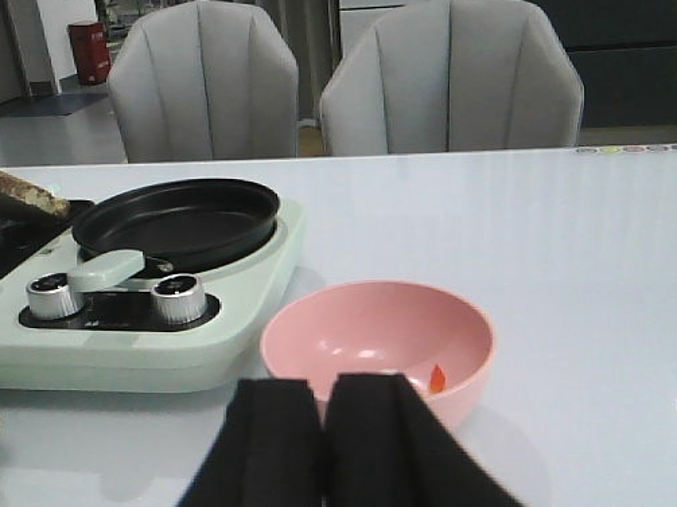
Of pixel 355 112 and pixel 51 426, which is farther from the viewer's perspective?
pixel 355 112

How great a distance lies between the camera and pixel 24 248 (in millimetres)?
528

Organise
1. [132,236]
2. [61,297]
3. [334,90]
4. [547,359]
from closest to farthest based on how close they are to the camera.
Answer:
[61,297] → [547,359] → [132,236] → [334,90]

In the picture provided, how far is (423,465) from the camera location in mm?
84

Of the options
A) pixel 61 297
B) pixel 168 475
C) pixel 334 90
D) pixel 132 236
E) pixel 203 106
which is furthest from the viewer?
pixel 203 106

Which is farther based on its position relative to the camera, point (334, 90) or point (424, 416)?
point (334, 90)

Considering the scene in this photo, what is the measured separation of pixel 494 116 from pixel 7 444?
3.535 feet

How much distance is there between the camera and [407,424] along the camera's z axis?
0.314 ft

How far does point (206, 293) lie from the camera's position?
0.435 metres

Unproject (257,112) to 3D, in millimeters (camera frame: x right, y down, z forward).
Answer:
(-215, -376, 1752)

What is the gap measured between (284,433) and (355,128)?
122.0 cm

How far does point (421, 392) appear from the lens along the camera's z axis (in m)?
0.405

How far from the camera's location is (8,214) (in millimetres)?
559

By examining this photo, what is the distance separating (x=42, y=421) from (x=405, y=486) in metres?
0.394

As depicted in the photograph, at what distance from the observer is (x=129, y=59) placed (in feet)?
5.468

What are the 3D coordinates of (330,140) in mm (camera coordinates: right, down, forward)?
(-16, -217, 1267)

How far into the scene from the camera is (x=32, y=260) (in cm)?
50.5

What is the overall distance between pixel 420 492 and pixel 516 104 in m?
1.243

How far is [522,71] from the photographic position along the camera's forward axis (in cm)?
122.9

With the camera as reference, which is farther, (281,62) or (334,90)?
(281,62)

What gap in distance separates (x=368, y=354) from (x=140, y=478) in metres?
0.156

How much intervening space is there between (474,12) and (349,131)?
1.080 feet

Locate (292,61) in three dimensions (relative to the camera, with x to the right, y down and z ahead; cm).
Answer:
(-11.6, -48.6, 166.8)
